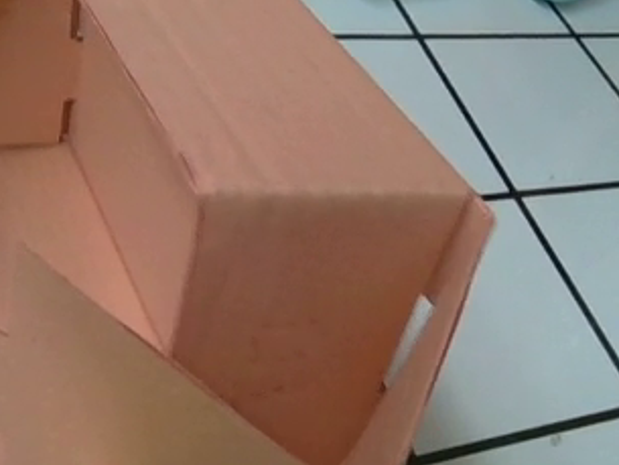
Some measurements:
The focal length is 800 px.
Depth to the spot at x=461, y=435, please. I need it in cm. 26.9
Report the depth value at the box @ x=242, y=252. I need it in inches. 3.5
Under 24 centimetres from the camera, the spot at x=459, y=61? Nope.
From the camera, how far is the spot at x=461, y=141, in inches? 14.3
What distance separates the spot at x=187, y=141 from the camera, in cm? 8.7
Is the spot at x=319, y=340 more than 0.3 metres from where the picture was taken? Nope.
